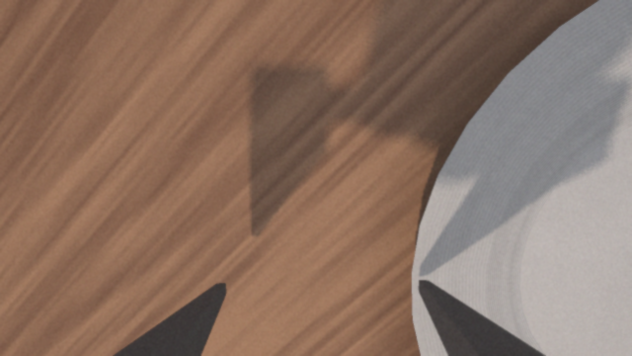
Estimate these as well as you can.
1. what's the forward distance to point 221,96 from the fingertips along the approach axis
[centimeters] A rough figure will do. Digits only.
3
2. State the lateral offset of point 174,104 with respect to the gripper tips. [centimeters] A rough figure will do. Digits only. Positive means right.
-7
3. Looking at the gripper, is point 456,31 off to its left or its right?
right
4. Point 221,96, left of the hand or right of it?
left
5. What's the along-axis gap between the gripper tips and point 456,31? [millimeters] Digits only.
24
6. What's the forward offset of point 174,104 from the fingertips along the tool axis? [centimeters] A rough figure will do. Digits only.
3
